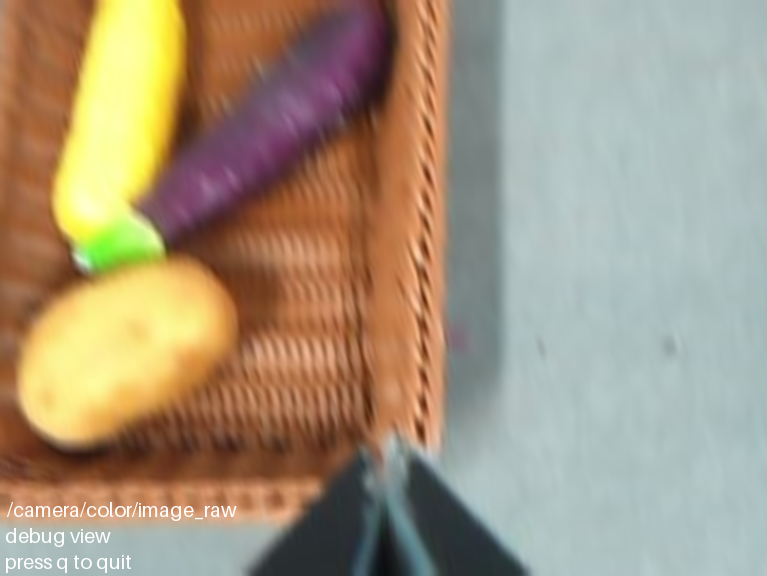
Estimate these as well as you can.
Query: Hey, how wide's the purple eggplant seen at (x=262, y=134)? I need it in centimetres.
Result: Width-wise, the purple eggplant seen at (x=262, y=134) comes in at 3.4 cm.
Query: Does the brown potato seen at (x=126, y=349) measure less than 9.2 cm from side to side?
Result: yes
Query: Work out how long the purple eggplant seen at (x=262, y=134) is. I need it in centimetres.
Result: The true length of the purple eggplant seen at (x=262, y=134), not its pixel size, is 15.5 cm.
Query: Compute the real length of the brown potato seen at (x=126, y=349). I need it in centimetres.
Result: In real life, the brown potato seen at (x=126, y=349) is about 9.0 cm long.
